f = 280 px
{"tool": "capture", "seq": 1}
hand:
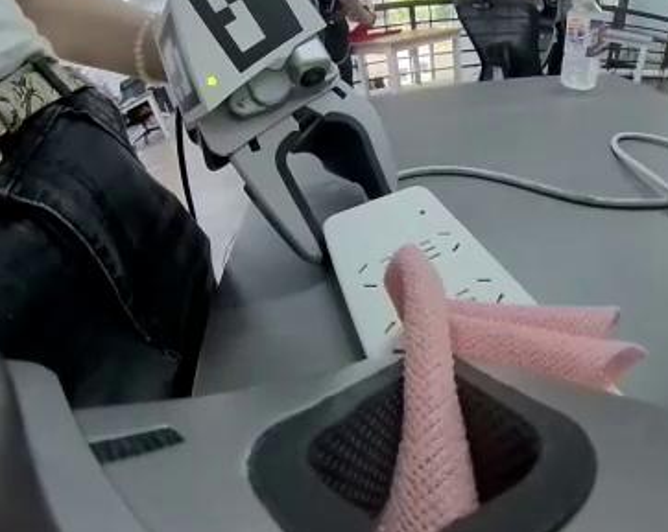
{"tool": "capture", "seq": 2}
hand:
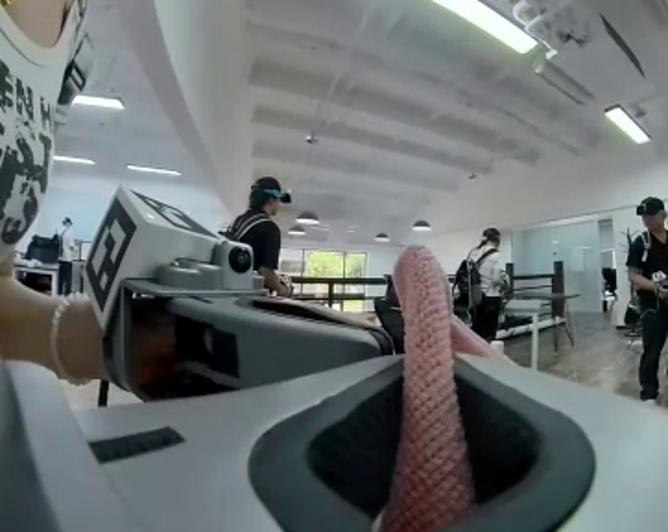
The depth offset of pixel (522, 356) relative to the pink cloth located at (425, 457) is 313.7 centimetres.
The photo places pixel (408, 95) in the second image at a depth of 322.9 centimetres.
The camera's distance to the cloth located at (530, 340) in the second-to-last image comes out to 10.2 centimetres.
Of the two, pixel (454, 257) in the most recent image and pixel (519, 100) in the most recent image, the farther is pixel (454, 257) in the most recent image.
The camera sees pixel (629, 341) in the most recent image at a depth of 262.9 centimetres.
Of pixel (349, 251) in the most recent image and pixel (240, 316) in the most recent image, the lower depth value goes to pixel (240, 316) in the most recent image.
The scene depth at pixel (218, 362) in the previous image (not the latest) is 19.4 centimetres.
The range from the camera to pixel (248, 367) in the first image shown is 18.4 centimetres.
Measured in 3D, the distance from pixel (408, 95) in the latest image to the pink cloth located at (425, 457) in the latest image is 406.2 centimetres.
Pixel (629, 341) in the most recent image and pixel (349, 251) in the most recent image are 533.2 centimetres apart.
